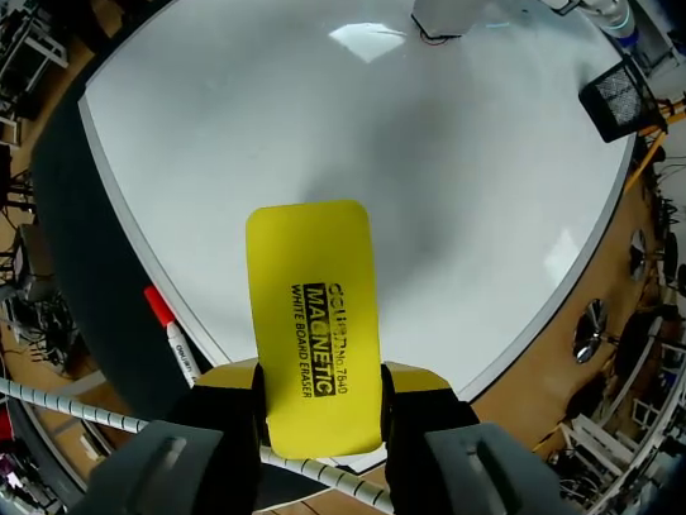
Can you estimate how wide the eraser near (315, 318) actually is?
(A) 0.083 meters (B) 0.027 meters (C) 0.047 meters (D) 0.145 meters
C
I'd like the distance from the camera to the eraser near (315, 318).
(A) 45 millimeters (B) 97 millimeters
B
